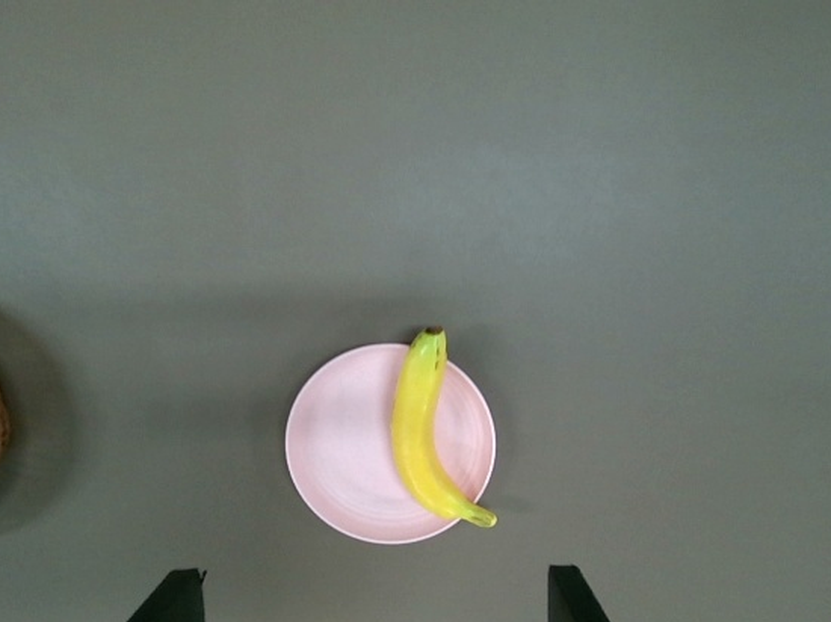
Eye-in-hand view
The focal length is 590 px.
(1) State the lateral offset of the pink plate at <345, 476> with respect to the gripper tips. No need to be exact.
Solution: Just about 5 cm to the left.
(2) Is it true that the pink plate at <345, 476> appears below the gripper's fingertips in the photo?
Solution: No.
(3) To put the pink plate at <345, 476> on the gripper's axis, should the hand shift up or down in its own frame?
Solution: Move the gripper down.
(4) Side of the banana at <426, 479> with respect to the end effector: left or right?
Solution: Confirmed: right.
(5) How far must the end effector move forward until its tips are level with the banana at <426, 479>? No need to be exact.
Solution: About 37 cm along the axis.
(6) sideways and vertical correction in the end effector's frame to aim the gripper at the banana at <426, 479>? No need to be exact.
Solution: Move 3 cm to the right and 9 cm down.
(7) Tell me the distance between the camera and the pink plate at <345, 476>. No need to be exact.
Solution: Depth: 58 cm.
